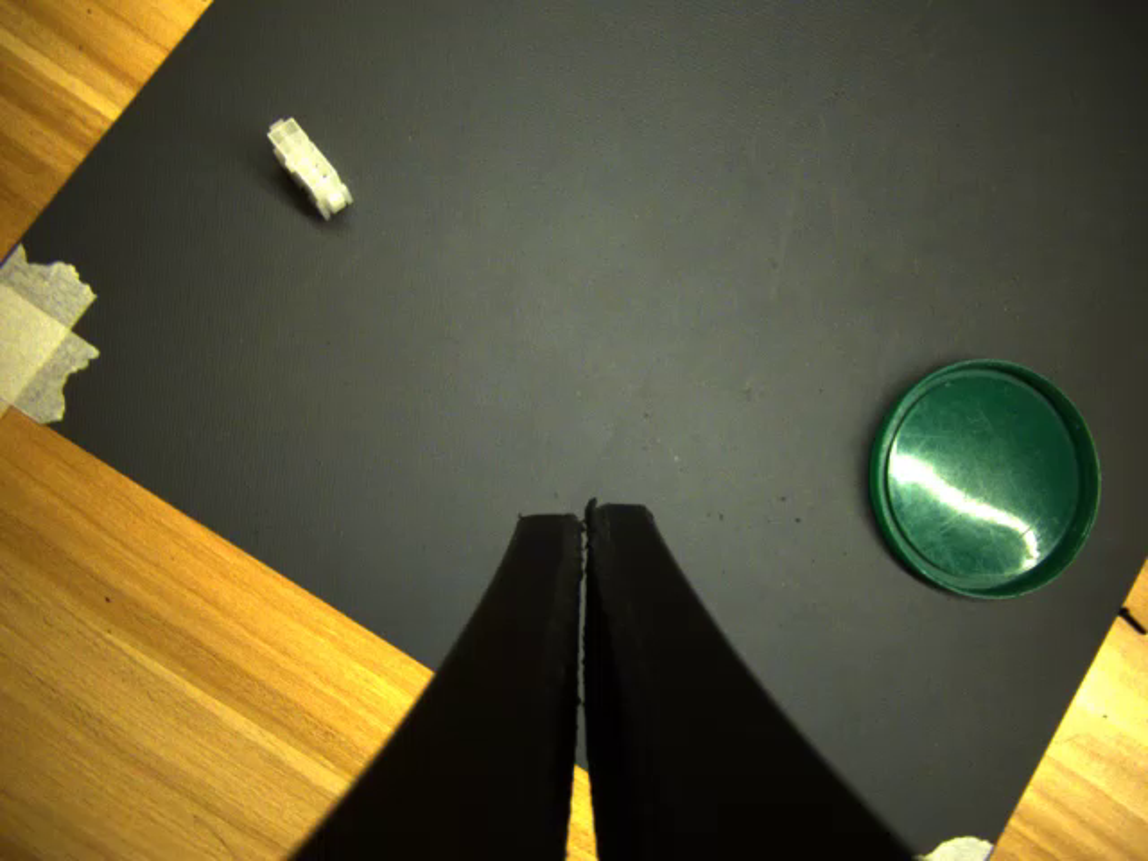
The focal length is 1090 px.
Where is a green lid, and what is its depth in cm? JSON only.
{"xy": [985, 474], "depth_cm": 38.1}
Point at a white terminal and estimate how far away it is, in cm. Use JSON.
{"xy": [309, 171], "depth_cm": 34.1}
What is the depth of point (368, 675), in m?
0.35
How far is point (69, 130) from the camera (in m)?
0.36
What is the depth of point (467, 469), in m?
0.36
